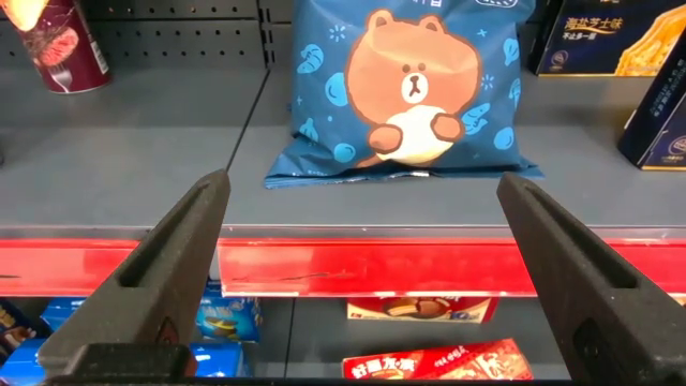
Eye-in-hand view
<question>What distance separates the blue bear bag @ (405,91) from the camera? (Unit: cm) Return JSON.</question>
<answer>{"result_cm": 22.5}</answer>
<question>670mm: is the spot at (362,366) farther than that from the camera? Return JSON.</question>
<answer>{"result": false}</answer>
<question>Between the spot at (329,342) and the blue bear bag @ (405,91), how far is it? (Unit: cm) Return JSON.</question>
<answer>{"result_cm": 49.0}</answer>
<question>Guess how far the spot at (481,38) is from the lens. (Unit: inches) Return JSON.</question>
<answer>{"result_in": 8.9}</answer>
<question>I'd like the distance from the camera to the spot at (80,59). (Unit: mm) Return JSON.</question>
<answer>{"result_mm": 364}</answer>
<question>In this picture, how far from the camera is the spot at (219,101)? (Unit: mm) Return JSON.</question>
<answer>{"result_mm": 368}</answer>
